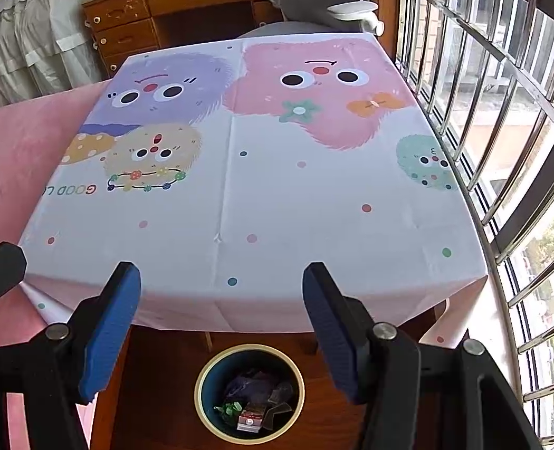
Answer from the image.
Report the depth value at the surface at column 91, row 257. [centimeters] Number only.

40.0

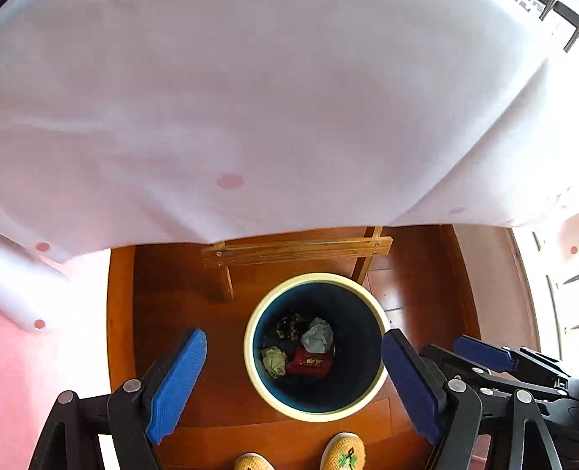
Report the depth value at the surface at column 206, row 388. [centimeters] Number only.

55.8

